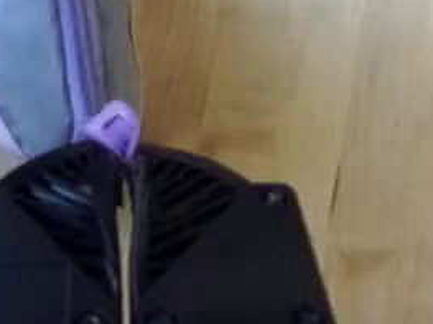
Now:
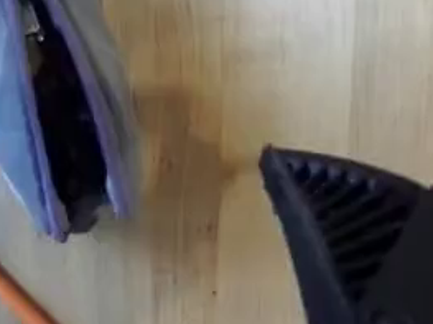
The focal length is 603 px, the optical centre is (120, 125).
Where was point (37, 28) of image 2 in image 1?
moved
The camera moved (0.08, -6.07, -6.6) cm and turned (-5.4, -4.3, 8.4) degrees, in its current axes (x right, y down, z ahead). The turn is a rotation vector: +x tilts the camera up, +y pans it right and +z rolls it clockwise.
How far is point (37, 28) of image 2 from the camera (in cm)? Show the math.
In image 1: it moved, so can't triangulate
Depth ≈ 29.2 cm
